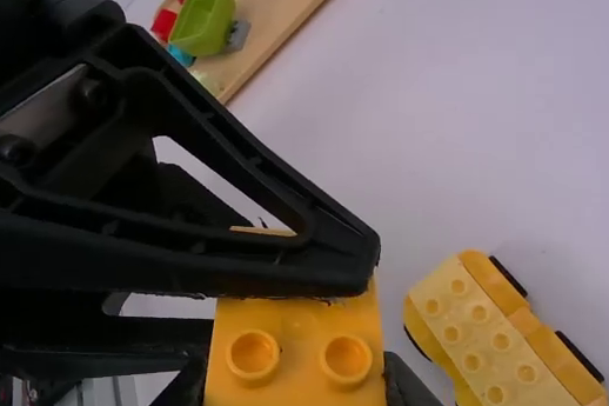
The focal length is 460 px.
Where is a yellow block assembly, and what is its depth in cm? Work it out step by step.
Pixel: (507, 353)
Opposite edges: (455, 393), (542, 323)
Size in the image = sqrt((542 - 455)**2 + (393 - 323)**2) = 112 px
True size ~ 5.2 cm
Distance = focal length * true size / size in the image = 460 * 5.2 / 112 = 21.4 cm
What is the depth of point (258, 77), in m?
0.452
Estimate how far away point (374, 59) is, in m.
0.368
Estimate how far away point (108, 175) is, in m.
0.101
